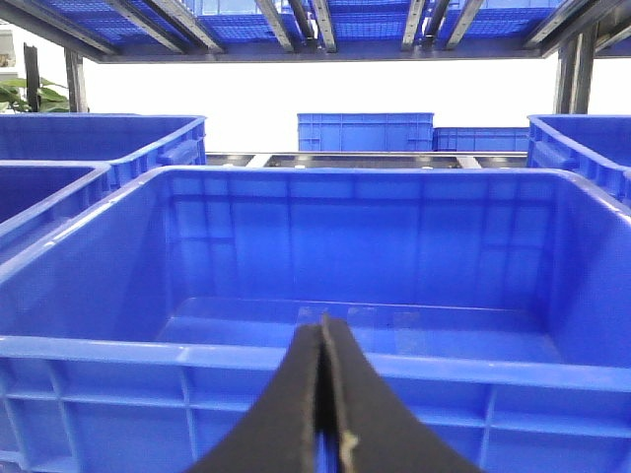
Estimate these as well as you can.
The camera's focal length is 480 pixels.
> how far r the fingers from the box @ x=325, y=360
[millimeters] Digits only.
23
